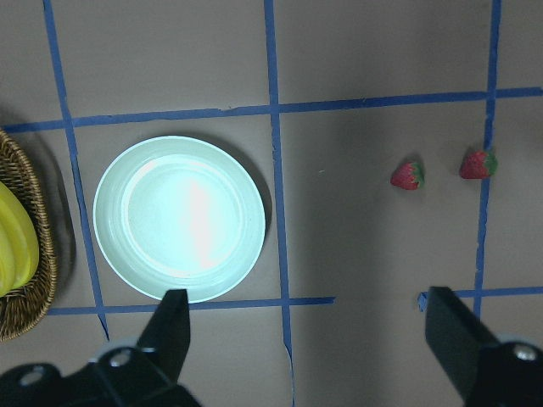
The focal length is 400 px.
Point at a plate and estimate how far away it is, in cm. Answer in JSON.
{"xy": [178, 211], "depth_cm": 46.6}
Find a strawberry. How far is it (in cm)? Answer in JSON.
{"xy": [408, 177], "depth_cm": 42.8}
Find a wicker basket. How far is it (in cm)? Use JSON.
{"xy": [25, 304], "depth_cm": 48.7}
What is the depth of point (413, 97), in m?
0.434
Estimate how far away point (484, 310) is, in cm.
49.3
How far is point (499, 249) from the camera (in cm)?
47.4
